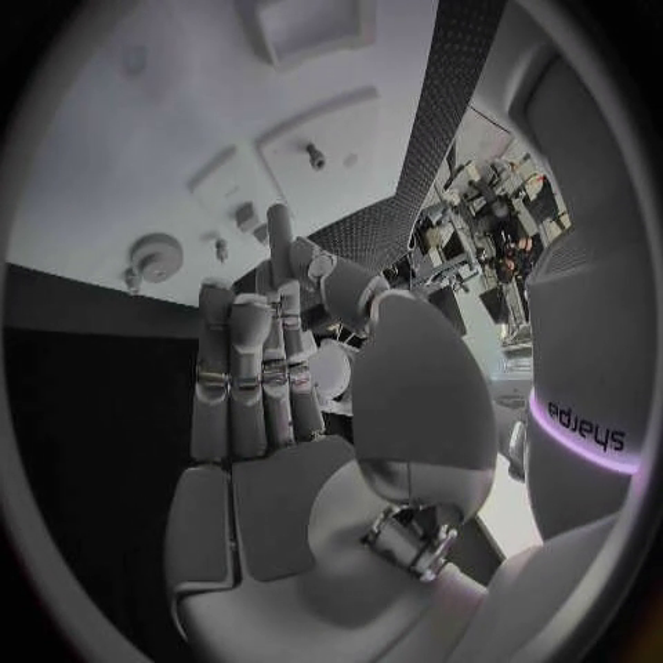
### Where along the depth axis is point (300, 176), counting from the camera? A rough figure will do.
166 mm.

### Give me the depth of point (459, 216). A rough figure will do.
1963 mm.

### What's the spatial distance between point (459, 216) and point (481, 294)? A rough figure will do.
1069 mm.

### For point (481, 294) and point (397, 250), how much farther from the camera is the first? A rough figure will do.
1795 mm.

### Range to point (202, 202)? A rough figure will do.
137 mm.

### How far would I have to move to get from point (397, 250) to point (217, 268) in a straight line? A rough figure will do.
466 mm.

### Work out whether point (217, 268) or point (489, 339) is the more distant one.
Point (489, 339).

